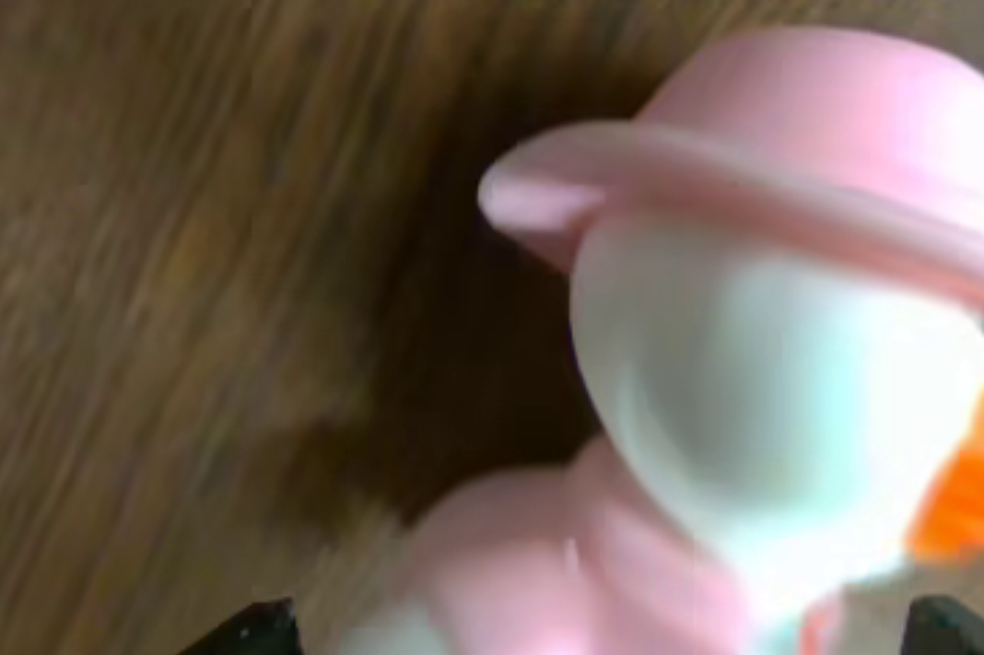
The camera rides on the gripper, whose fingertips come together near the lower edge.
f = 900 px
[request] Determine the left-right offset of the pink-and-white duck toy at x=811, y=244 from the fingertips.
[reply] 1.8 centimetres to the right
